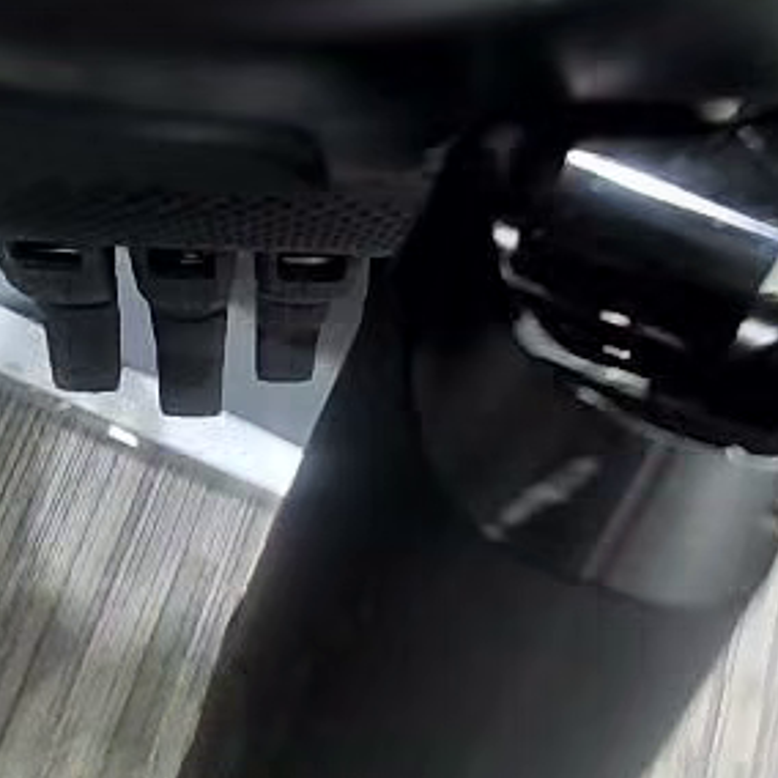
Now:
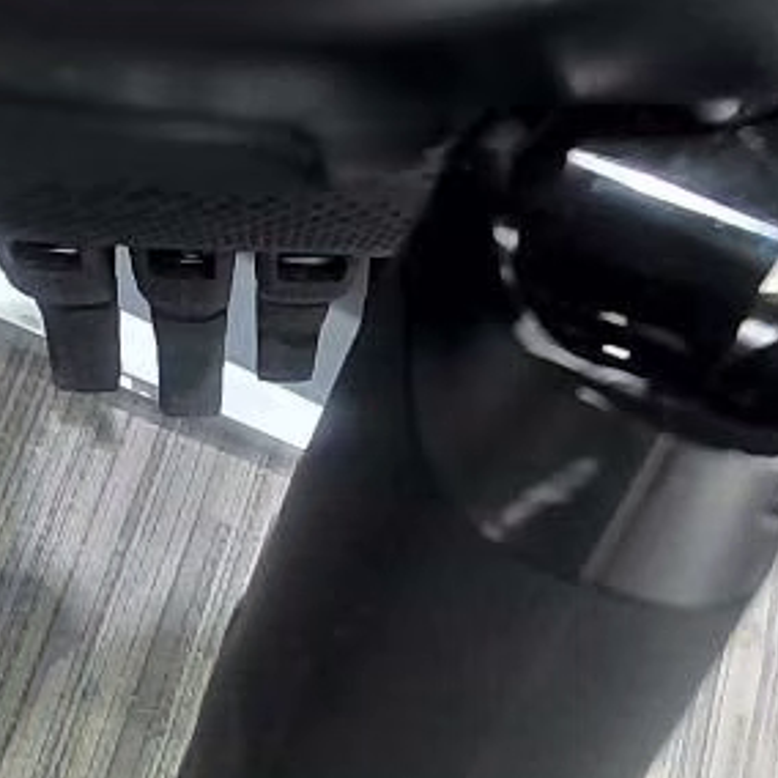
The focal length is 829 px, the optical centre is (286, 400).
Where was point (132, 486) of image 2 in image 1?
[118, 523]
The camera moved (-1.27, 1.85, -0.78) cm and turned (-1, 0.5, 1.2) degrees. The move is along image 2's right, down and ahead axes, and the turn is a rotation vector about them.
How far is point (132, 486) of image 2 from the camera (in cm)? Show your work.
In image 1: (118, 523)
Lens distortion: small
Corrected for the turn = (118, 523) rotated by (1, -0.5, -1.2) degrees = (113, 512)
Parallax in y = 512 − 486 = 26 px
Pixels from centre = 512 − 400 = 112 px
Depth = (focal length × move down − pixels from centre × move ahead) / parallax = (829 × 1.85 − 112 × (-0.78)) / 26 = (1533.65 − (-87.36)) / 26 = 1621.01 / 26 = 62.3 cm
